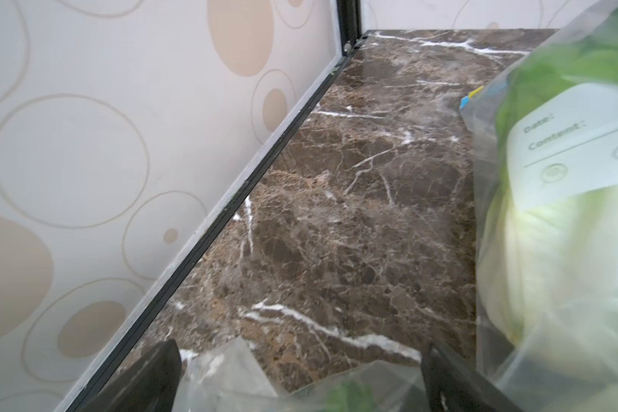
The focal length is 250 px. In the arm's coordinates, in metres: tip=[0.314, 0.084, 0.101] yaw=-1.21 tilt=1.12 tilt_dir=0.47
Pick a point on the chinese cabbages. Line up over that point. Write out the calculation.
Chinese cabbages: at (565, 261)
Going straight down, the gripper lands at: (331, 380)
Offset right in the image ≈ 0.118 m
Offset up in the image ≈ 0.035 m
Image right, in the arm's axes = (cos(yaw), sin(yaw)) = (cos(-1.21), sin(-1.21)) = (0.353, -0.936)
Image up, in the arm's axes = (-sin(yaw), cos(yaw)) = (0.936, 0.353)
Move = offset right * image right + offset up * image up = 0.118 * (0.353, -0.936) + 0.035 * (0.936, 0.353) = (0.074, -0.098) m
Goal = tip + move = (0.314, 0.084) + (0.074, -0.098) = (0.388, -0.014) m
Distance to move = sqrt(0.074^2 + (-0.098)^2) = 0.123 m
Lined up before the move (within 0.02 m)? 0.123 >= 0.02, so no
